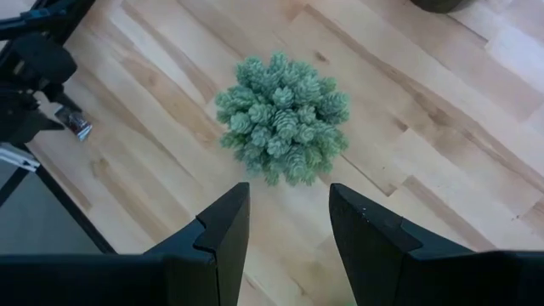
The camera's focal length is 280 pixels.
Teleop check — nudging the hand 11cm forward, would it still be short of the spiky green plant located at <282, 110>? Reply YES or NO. YES
